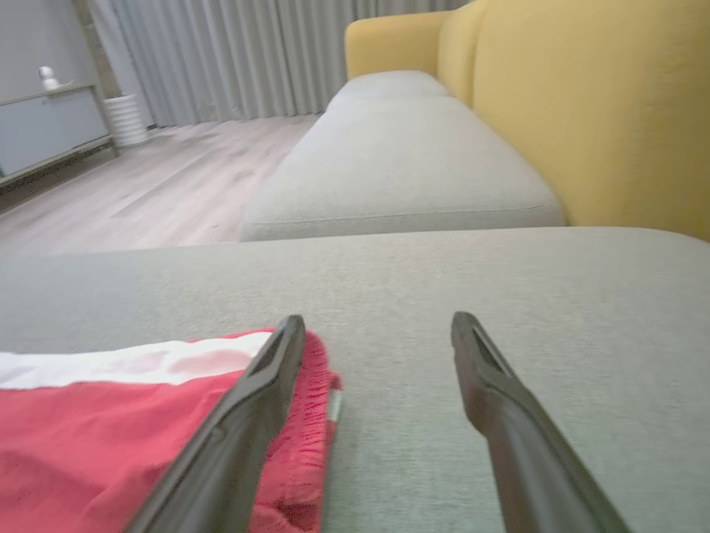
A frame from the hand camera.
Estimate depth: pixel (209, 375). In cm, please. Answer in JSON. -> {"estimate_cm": 21.6}
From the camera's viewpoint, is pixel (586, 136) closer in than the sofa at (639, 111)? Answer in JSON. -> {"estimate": false}
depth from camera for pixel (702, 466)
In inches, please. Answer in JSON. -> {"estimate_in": 6.5}
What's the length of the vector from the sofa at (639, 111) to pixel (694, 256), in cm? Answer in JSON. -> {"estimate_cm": 21.3}
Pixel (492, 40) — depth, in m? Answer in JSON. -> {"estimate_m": 1.130}
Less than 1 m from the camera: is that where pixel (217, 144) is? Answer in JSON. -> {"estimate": false}
